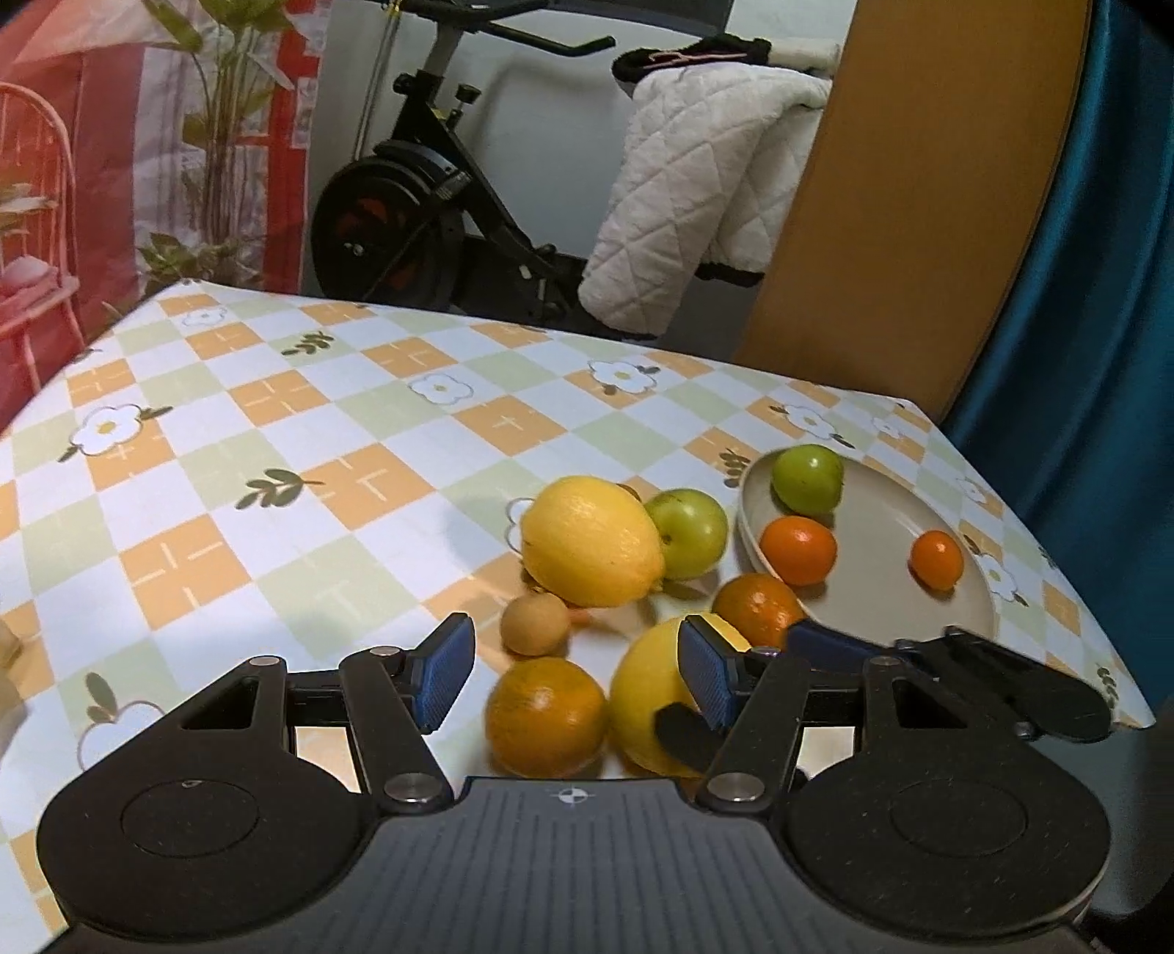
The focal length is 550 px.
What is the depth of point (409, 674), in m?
0.10
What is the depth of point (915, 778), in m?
0.06
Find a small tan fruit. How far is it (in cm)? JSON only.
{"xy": [536, 624], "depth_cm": 21.4}
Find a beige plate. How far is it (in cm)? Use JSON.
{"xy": [881, 529], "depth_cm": 34.8}
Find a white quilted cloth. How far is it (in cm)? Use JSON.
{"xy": [690, 191], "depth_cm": 70.9}
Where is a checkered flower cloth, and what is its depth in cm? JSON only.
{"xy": [294, 456], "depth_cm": 28.2}
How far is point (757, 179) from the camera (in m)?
0.71
